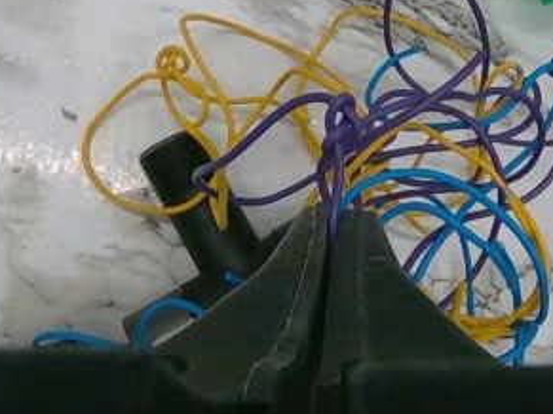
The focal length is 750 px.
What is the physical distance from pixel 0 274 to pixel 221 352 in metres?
0.166

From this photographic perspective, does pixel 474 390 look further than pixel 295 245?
No

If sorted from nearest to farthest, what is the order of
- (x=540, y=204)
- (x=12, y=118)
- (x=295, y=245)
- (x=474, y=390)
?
(x=474, y=390) < (x=295, y=245) < (x=12, y=118) < (x=540, y=204)

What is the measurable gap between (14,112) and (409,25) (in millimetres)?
131

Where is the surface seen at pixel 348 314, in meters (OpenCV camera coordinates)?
(0.009, 0.013, 0.092)

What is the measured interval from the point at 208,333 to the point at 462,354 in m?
0.029

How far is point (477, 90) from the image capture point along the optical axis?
0.813ft

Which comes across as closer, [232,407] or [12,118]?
[232,407]

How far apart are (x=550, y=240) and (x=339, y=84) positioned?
0.093 metres

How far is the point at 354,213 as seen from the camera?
14.2cm

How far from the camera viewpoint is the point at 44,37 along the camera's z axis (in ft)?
0.776

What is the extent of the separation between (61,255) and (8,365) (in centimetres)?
20.4

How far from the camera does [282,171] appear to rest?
24.4cm

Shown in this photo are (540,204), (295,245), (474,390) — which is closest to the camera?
(474,390)

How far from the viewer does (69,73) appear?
23.7 centimetres

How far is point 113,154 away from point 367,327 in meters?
0.164

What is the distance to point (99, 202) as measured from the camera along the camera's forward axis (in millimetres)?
235

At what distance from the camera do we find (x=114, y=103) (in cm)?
23.8

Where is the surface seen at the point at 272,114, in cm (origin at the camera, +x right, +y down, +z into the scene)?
(-0.1, -2.8, 22.9)

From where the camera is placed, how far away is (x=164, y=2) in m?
0.242

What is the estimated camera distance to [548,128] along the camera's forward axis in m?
0.255

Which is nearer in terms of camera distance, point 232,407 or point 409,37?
point 232,407

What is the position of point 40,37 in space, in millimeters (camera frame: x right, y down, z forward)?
(-72, -53, 236)
